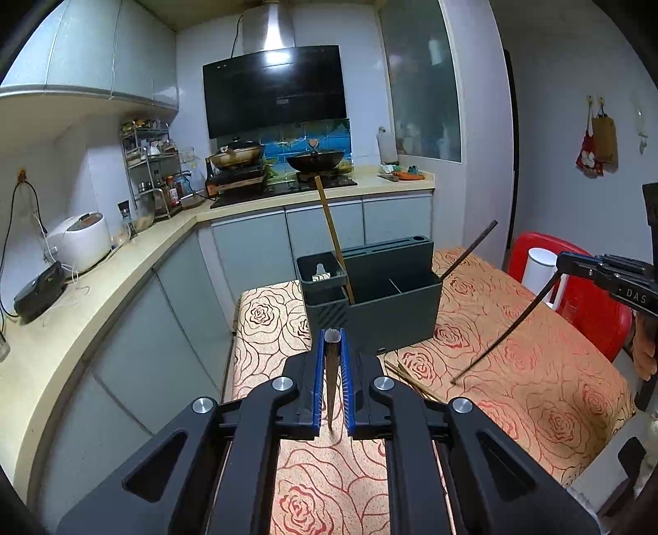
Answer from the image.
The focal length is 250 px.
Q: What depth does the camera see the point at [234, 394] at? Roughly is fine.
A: Approx. 34 cm.
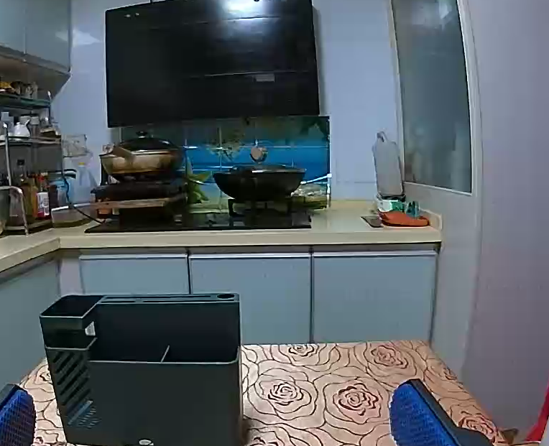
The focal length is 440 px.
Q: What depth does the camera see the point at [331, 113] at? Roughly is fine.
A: Approx. 176 cm.
